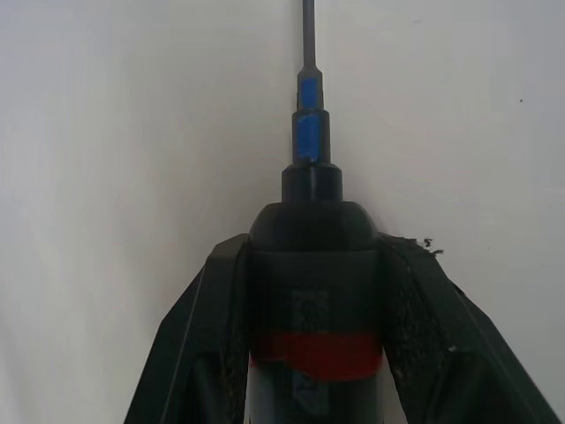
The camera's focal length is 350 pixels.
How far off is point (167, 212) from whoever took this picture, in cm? Depth: 11.3cm.
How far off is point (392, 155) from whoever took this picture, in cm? Depth: 9.5cm.
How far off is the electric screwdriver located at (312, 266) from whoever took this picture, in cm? Depth: 7.7cm.
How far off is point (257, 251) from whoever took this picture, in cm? Depth: 8.4cm.
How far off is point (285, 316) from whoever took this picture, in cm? Depth: 7.8cm.
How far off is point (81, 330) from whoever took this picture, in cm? Depth: 12.4cm.
